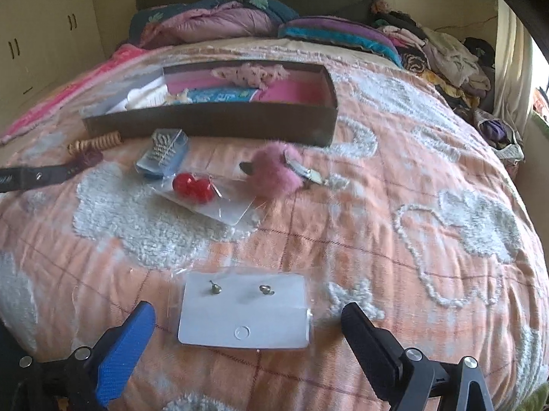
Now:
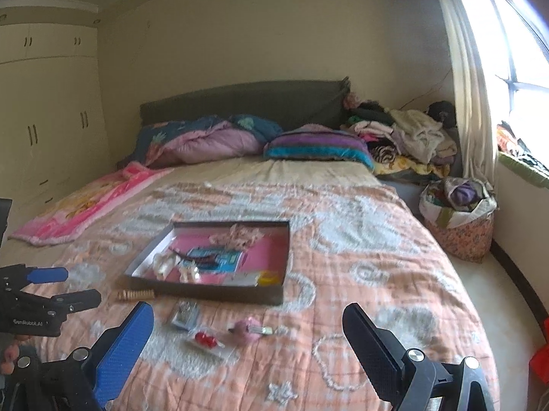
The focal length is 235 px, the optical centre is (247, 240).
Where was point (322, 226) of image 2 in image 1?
[362, 86]
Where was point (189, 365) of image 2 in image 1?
[156, 241]
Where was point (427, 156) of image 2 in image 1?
[458, 80]
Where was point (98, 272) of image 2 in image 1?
[59, 137]
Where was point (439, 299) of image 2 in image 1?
[511, 207]
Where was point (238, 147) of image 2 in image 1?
[249, 25]
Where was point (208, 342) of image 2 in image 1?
[199, 191]
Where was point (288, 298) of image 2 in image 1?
[337, 141]
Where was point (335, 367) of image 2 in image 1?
[432, 260]
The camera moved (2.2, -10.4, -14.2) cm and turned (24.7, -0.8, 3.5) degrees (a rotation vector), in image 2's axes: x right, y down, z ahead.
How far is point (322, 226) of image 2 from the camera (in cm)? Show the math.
In image 1: (362, 86)
Lens distortion: too large to triangulate
Depth ≈ 56.8 cm
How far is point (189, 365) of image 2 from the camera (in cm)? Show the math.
In image 1: (156, 241)
Lens distortion: too large to triangulate
Depth ≈ 27.6 cm
